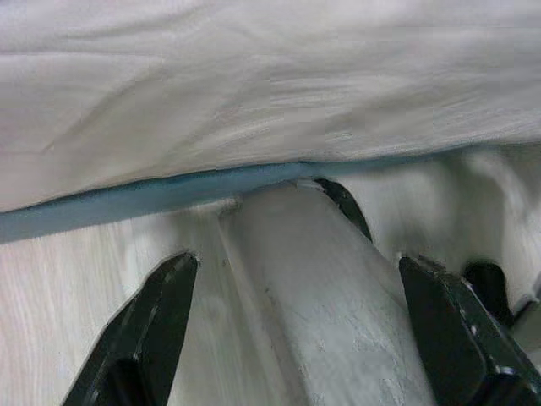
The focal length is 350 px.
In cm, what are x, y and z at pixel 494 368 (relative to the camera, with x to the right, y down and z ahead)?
(4.4, 3.3, 6.7)

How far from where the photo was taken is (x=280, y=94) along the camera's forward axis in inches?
5.71

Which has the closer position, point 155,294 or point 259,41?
point 155,294

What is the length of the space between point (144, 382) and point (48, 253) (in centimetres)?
53.5

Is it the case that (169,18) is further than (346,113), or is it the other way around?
(346,113)

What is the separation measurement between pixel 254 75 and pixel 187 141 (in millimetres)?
58

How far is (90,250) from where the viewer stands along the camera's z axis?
1.683ft

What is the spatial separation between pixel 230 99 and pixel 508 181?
1.886 feet

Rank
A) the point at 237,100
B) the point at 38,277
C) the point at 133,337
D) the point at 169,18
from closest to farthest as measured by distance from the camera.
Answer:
1. the point at 133,337
2. the point at 169,18
3. the point at 237,100
4. the point at 38,277

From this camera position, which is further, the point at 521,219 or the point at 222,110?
the point at 521,219

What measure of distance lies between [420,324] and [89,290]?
52.9cm

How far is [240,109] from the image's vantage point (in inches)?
5.96

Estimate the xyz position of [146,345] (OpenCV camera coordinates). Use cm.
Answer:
(-2.7, 3.1, 7.3)

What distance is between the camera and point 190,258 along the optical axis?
111 mm

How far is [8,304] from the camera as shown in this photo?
1.613 feet

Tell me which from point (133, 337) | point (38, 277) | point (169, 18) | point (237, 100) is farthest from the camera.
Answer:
point (38, 277)

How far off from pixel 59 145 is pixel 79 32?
66 mm

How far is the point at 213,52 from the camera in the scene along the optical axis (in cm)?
11.8

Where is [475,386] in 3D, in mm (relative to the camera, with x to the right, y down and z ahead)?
(42, 39, 71)

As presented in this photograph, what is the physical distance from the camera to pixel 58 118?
0.444 feet

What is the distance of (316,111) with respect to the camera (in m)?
0.163

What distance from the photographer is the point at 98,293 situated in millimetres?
509

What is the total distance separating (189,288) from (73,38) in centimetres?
9.1
